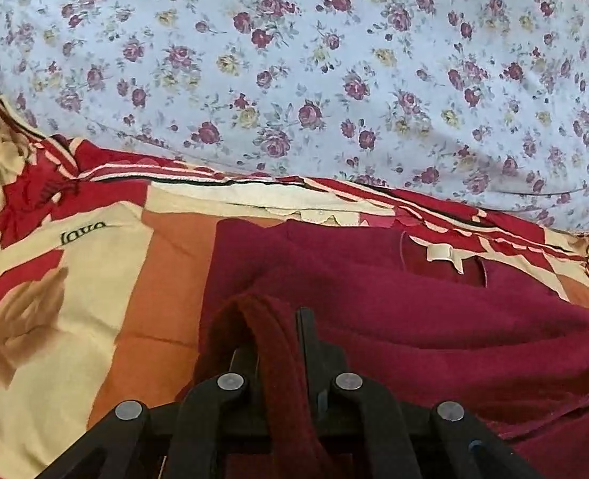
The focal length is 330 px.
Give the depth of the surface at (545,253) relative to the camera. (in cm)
About 37.2 centimeters.
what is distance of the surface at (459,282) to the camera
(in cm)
About 29.3 centimeters.
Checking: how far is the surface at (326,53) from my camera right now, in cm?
About 31.9 centimeters.
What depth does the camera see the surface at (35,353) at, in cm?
About 17.3 centimeters.
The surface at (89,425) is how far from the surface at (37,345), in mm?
About 73 millimeters.
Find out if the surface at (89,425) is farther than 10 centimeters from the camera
Yes.
